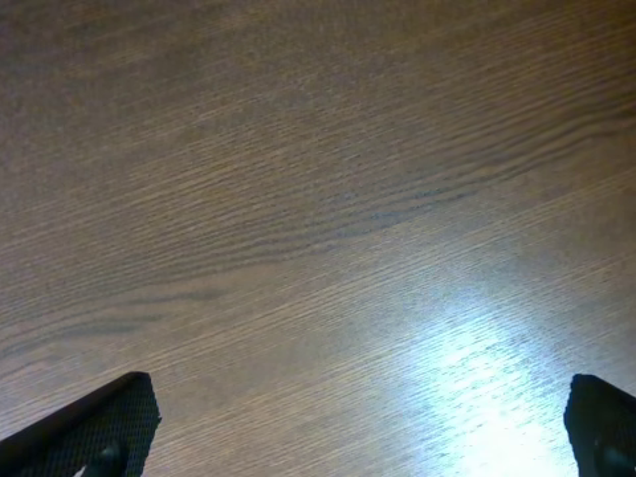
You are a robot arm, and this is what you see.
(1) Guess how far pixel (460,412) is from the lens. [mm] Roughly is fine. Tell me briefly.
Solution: Pixel (460,412) sits about 282 millimetres away.
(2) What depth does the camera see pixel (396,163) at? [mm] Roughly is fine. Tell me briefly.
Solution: Close to 250 millimetres.
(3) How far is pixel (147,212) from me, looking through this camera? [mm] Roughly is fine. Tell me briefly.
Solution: It's about 246 millimetres away.
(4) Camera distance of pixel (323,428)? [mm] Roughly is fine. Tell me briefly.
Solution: Pixel (323,428) sits about 276 millimetres away.
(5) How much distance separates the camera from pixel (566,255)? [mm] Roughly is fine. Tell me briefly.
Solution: 268 millimetres, roughly.
